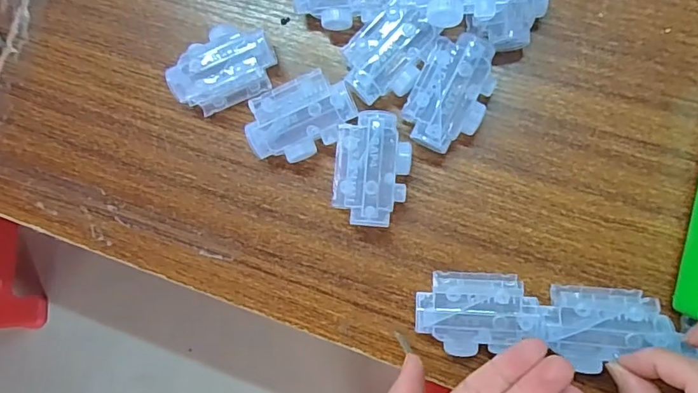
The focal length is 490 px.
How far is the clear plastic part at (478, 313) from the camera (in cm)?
29.2
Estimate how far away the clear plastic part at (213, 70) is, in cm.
32.4
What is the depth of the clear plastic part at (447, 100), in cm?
30.1
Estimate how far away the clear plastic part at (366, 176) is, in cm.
30.5
